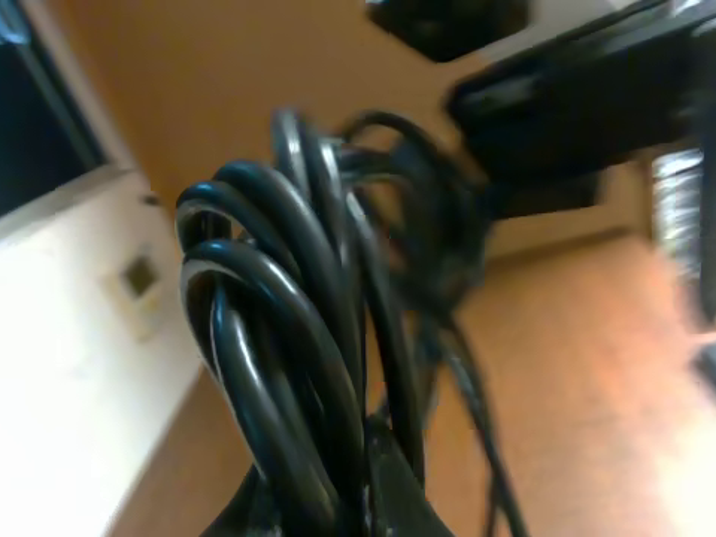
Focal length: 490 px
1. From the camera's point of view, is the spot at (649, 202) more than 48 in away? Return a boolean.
false
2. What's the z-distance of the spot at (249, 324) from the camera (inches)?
That's 3 in.
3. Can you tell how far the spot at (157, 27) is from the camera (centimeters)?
Close to 77 cm.
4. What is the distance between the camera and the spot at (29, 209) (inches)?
Roughly 27 in.
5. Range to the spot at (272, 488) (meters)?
It's roughly 0.06 m from the lens.
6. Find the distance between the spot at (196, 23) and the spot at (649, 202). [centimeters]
~80 cm
